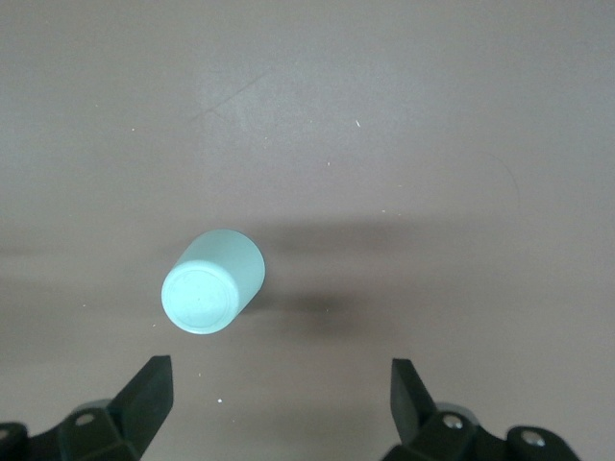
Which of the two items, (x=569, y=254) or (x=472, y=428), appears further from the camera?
(x=569, y=254)

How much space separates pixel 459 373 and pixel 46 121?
0.45m

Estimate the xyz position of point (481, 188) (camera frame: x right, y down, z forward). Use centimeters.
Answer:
(15.1, -3.8, 32.6)

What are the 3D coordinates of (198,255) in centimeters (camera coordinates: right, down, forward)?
(-8.3, 1.8, 27.5)

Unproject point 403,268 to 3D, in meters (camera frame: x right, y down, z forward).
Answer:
(0.085, 0.033, 0.340)

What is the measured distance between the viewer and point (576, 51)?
304mm

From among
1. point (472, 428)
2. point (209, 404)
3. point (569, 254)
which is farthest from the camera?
point (209, 404)

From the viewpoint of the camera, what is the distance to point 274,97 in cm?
31.6

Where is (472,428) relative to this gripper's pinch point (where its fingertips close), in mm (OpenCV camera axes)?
(56, -5, -62)

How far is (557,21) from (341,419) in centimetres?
40.3

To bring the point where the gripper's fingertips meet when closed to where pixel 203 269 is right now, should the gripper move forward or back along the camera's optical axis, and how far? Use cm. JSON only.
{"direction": "forward", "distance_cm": 9.7}

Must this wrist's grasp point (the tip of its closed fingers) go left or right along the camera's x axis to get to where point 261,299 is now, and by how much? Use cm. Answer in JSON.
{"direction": "left", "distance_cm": 3.4}

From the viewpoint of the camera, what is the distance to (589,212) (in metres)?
0.33

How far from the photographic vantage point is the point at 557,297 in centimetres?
34.2

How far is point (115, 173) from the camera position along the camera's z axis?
33.2 centimetres

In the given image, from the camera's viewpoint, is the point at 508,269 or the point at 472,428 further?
the point at 508,269

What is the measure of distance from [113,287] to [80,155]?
0.12m

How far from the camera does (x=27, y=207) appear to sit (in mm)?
339

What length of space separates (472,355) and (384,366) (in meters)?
0.08

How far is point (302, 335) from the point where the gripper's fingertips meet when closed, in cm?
19.5

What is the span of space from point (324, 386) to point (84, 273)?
0.836ft

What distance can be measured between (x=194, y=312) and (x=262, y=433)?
0.19 meters

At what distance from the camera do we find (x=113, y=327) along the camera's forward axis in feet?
1.18

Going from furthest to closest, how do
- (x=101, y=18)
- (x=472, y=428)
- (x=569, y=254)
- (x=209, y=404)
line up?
(x=209, y=404)
(x=569, y=254)
(x=101, y=18)
(x=472, y=428)

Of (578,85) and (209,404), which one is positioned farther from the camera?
(209,404)

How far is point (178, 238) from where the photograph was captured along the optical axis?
341 millimetres

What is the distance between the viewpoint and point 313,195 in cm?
33.0
